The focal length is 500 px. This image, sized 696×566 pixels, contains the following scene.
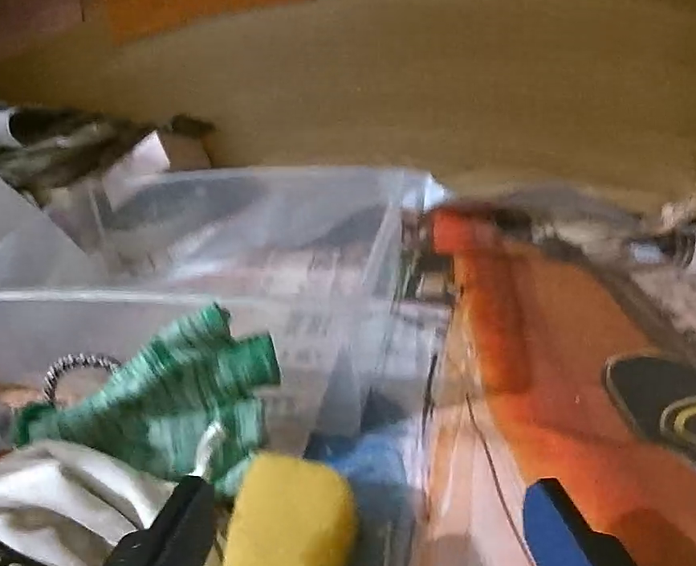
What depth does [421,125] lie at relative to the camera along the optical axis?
392mm

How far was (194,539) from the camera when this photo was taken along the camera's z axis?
0.090 m

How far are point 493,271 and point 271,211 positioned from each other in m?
0.167

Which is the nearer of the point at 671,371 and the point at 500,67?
the point at 671,371

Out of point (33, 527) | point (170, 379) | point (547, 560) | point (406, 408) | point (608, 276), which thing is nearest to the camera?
point (547, 560)

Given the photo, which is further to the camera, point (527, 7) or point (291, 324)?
point (527, 7)

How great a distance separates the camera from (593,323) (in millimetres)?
269

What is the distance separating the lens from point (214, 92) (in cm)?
41.6

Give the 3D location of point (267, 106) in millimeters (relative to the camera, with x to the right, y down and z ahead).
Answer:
(-70, -156, 413)

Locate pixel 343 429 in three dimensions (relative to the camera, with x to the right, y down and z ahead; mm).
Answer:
(-2, 65, 215)

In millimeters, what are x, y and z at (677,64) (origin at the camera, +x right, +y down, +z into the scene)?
(254, -186, 303)

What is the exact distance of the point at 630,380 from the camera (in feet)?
0.732

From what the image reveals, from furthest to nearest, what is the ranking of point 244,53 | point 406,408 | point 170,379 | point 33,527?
point 244,53 > point 406,408 > point 170,379 > point 33,527

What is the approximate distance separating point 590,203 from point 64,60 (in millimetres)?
525

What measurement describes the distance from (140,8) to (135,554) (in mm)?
467

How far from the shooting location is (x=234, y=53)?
1.293ft

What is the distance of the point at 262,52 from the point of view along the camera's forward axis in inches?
15.33

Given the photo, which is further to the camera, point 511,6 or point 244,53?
point 244,53

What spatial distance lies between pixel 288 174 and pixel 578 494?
25.6cm

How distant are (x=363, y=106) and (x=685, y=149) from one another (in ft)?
0.896

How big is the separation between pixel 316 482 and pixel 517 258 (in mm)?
260

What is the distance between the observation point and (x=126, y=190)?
36.9 centimetres

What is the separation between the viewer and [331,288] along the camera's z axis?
0.331 meters
